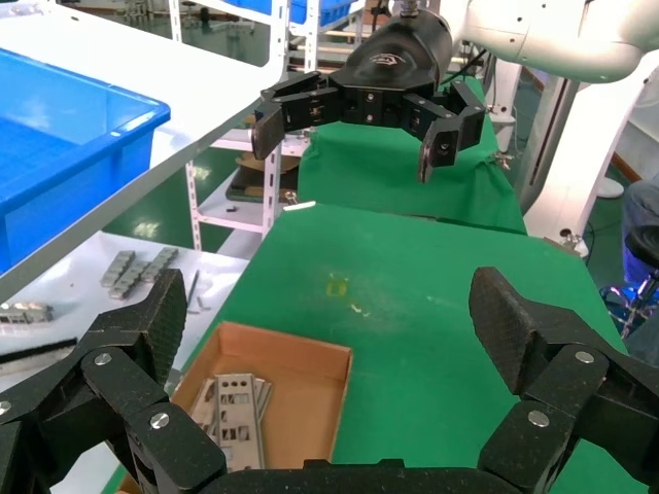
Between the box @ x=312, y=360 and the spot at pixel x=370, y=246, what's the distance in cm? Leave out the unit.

34.4

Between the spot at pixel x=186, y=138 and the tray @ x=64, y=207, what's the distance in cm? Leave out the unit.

22.4

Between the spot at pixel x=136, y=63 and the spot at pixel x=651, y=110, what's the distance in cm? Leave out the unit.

349.2

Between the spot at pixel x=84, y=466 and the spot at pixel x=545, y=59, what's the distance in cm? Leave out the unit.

78.3

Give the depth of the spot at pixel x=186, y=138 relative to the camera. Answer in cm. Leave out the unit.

53.2

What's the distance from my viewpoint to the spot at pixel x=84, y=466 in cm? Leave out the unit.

56.9

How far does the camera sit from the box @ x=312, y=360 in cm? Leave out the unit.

58.3

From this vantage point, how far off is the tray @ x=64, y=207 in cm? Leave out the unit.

33.5

